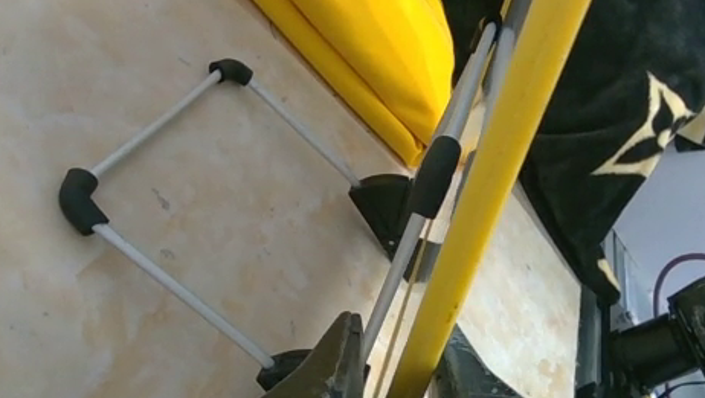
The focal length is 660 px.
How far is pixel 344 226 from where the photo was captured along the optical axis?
1.233 ft

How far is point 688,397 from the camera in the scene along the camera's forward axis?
79.5 cm

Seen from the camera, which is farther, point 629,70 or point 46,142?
point 629,70

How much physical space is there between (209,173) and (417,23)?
25.1 centimetres

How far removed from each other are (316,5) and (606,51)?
1.069 feet

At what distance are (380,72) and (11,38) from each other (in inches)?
9.19

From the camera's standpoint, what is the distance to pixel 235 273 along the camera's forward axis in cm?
29.0

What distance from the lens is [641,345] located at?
1.996 feet

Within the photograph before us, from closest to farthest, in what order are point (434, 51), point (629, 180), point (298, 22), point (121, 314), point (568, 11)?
point (568, 11) → point (121, 314) → point (298, 22) → point (434, 51) → point (629, 180)

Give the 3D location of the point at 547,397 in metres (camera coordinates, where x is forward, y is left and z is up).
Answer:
(0.478, -0.146, -0.149)

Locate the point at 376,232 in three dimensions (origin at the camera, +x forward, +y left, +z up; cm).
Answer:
(39.5, -1.5, -2.0)

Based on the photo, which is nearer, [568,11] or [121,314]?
[568,11]

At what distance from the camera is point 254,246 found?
0.308m

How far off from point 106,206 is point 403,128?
25.1cm

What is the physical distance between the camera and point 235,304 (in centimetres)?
28.1

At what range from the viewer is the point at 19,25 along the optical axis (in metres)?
0.269

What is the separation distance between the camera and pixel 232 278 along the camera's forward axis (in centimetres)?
28.7

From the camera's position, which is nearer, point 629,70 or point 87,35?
point 87,35

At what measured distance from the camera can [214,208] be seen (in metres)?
0.302

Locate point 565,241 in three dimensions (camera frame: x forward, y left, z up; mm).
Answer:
(669, -221, -44)

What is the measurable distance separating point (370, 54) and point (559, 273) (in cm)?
32.6

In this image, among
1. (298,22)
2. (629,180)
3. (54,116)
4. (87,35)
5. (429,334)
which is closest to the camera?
(429,334)

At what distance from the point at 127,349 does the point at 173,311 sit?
27mm
